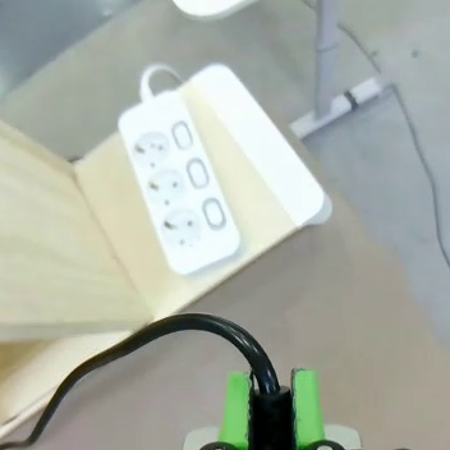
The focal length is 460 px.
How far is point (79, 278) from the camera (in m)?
0.336
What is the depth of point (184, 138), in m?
0.420
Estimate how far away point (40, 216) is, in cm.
32.6
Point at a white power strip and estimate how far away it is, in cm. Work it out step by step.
Position in the image: (193, 224)
Edge pixels: (143, 196), (211, 168)
Apparent size = √((211 - 143)² + (196 - 168)²) = 74 px
Real size ≈ 7.0 cm
Depth = focal length × real size / apparent size = 460 × 7.0 / 74 = 43.5 cm
